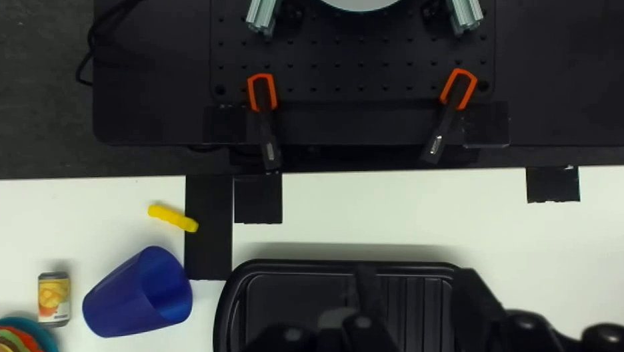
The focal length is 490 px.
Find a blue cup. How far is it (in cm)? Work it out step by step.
Position in the image: (138, 302)
Opposite edges: (116, 268), (157, 329)
Size in pixels = sqrt((157 - 116)^2 + (329 - 268)^2) = 73 px
Physical size ≈ 6.8 cm
Depth = focal length * physical size / size in pixels = 490 * 6.8 / 73 = 45.6 cm
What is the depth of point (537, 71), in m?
0.509
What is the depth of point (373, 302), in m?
0.141
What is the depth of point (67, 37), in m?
1.399
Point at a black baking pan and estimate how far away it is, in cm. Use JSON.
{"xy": [277, 290], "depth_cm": 48.7}
